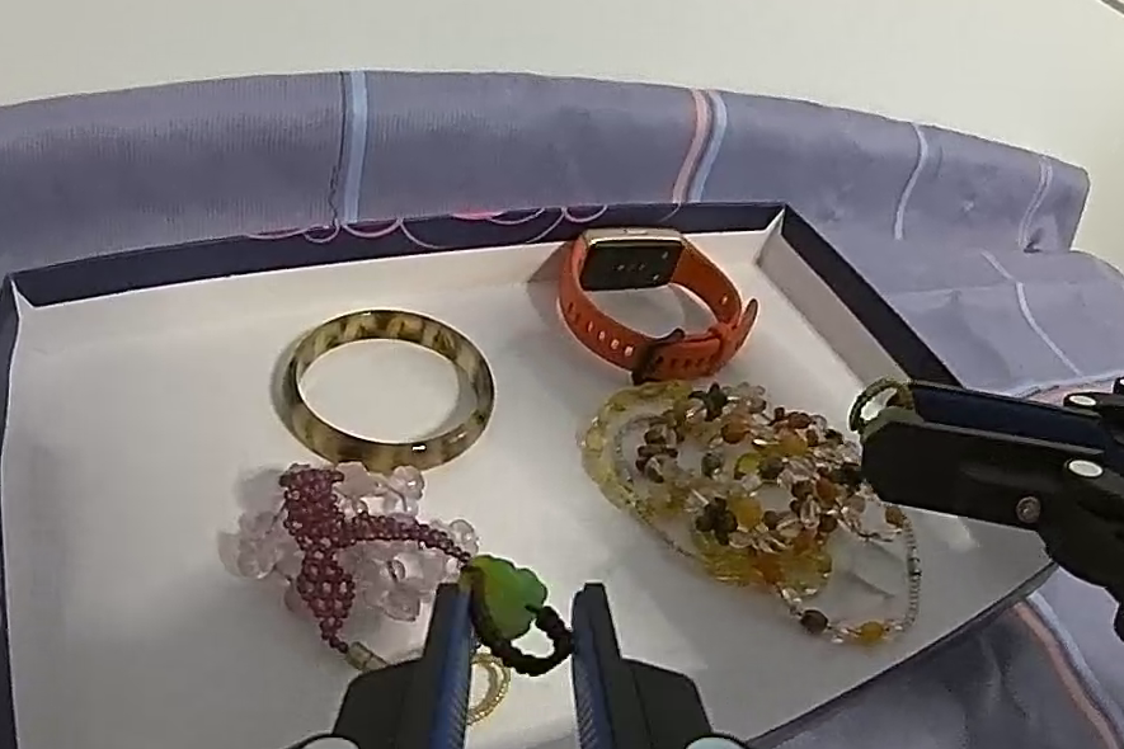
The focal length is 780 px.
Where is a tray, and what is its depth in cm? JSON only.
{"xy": [132, 672], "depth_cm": 15.6}
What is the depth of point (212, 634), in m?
0.168
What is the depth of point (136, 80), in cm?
26.7
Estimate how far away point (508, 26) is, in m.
0.310
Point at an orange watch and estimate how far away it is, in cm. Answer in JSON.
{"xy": [612, 259], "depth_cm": 28.1}
